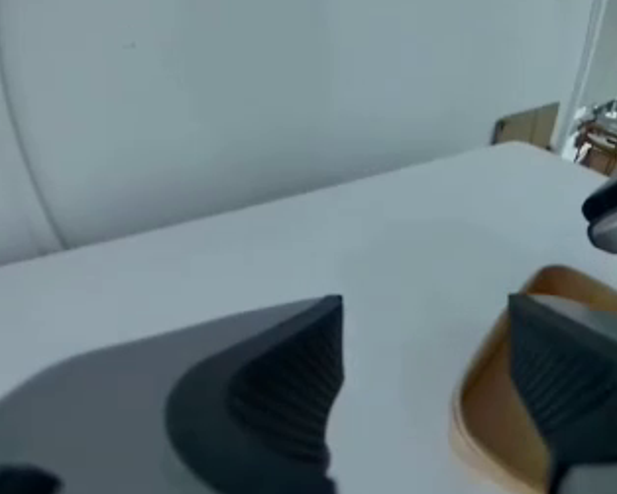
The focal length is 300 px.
<question>How far away does pixel <551, 229> sit from the point where this was shot?</question>
<answer>Seen from the camera, pixel <551, 229> lies at a depth of 32.9 centimeters.</answer>
<question>How far away does pixel <466, 40> sit from the point where this was shot?</question>
<answer>Seen from the camera, pixel <466, 40> lies at a depth of 50.0 centimeters.</answer>
<question>How far away does pixel <517, 241> sit from the point where this was shot?</question>
<answer>Seen from the camera, pixel <517, 241> lies at a depth of 32.7 centimeters.</answer>
<question>How far away does pixel <364, 69> sit from the point where this was shot?</question>
<answer>Seen from the camera, pixel <364, 69> lies at a depth of 45.8 centimeters.</answer>
<question>How far away does pixel <464, 87> sit from the point where this was shot?</question>
<answer>Seen from the camera, pixel <464, 87> lies at a depth of 59.0 centimeters.</answer>
<question>How far away does pixel <604, 164> sit from the point where this was shot?</question>
<answer>Seen from the camera, pixel <604, 164> lies at a depth of 137.8 centimeters.</answer>
<question>What's the as-the-crow-flies distance from pixel <551, 229> to pixel <364, 69>?</question>
<answer>The segment joining pixel <551, 229> and pixel <364, 69> has a length of 41.5 centimeters.</answer>
<question>i need the depth for pixel <535, 69></question>
<answer>The range from the camera to pixel <535, 69> is 68.5 centimeters.</answer>
